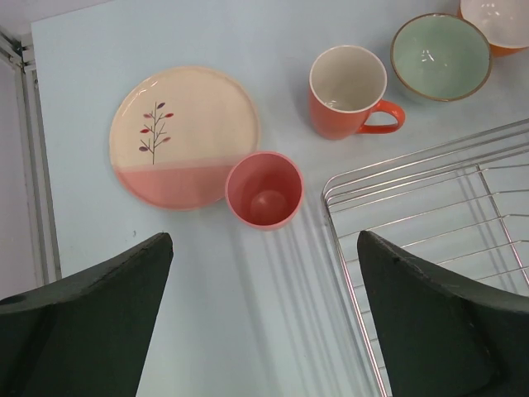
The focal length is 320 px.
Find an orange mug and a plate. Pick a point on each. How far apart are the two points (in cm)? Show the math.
Orange mug: at (348, 80), depth ≈ 38.5 cm
Plate: at (186, 124), depth ≈ 44.7 cm
Offset across the image ≈ 21.3 cm
Depth offset = 44.7 - 38.5 = 6.2 cm
Total distance = sqrt(offset across the image^2 + depth offset^2) = sqrt(21.3^2 + 6.2^2) = 22.2 cm
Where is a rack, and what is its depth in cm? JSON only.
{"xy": [449, 202], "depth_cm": 41.0}
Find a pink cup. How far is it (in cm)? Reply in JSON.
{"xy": [265, 182], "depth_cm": 39.7}
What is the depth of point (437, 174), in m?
0.419
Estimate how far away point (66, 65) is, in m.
0.483
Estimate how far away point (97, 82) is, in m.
0.474
